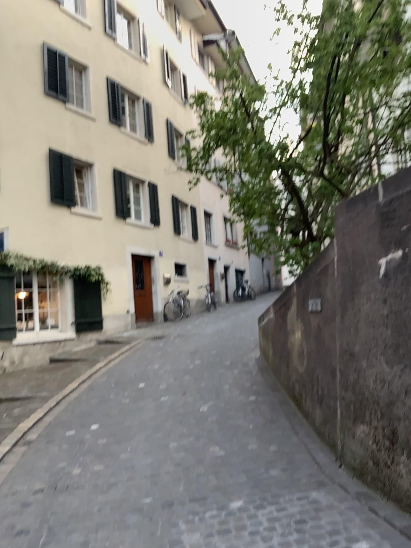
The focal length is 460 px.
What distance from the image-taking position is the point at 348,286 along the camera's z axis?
363 cm

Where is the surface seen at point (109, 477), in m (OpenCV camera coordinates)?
(-0.81, 1.72, 3.86)

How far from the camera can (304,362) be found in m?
4.78

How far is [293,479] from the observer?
349cm

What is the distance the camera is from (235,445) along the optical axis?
4.30 metres

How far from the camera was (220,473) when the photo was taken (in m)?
3.73

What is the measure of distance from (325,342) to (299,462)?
1.03 meters

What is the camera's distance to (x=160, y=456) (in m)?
4.21

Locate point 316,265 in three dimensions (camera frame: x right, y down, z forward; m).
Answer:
(1.08, -0.07, 4.51)

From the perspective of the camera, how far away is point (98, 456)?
436cm

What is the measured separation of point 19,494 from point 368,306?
3126 mm

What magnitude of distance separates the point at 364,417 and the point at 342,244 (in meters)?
1.35

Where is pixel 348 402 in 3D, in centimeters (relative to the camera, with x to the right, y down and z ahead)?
(110, 100, 354)

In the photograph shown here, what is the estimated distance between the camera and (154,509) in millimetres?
3221

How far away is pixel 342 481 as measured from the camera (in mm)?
3381
